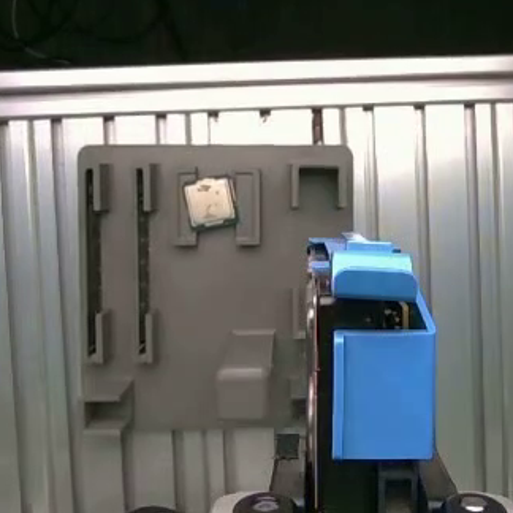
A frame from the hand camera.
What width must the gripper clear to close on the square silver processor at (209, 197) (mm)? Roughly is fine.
36

